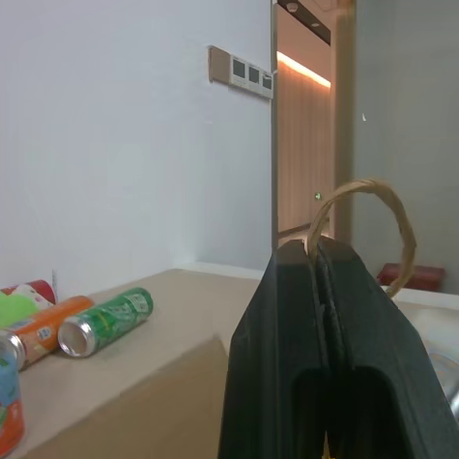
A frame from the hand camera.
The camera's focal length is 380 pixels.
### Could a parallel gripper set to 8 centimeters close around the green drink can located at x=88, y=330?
Yes.

